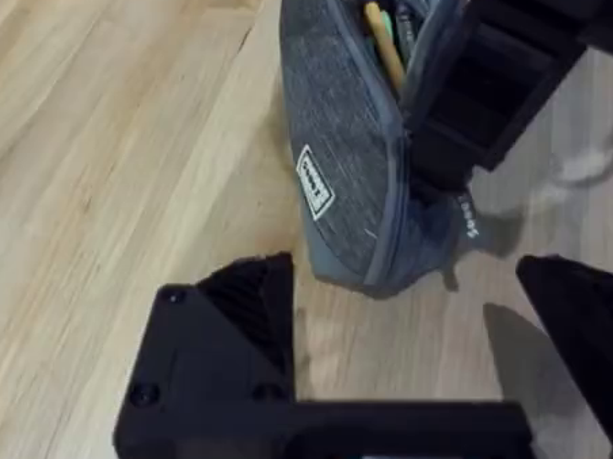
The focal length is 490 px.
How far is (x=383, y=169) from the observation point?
0.718ft

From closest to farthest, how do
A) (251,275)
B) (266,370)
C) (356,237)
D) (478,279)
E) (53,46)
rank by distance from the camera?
(266,370) < (251,275) < (356,237) < (478,279) < (53,46)

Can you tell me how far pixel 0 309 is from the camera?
0.298 meters

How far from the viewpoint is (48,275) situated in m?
0.305

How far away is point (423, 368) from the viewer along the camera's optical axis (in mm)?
256

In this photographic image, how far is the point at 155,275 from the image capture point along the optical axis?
297 mm

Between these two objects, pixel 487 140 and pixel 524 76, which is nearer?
pixel 524 76

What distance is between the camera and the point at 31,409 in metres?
0.266

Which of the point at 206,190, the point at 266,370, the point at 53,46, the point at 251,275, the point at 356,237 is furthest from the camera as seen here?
the point at 53,46

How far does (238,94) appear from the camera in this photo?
0.361 m

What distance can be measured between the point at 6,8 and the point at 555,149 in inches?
18.55

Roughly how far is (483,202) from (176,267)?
0.189 m

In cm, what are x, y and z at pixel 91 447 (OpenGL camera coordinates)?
(-11.2, -11.3, -25.4)

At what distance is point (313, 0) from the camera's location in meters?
0.265

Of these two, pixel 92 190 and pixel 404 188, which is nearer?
pixel 404 188

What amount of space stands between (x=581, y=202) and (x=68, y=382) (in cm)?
31.0

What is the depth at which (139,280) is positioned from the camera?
297 mm

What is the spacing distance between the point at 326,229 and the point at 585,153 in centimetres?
17.4

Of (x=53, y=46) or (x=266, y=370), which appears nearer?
(x=266, y=370)

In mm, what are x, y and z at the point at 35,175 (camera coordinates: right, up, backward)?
(-191, 38, -344)

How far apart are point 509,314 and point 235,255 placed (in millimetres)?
157

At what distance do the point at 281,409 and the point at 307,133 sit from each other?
0.582 ft

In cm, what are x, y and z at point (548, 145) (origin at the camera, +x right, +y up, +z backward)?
(15.1, 5.3, -31.2)
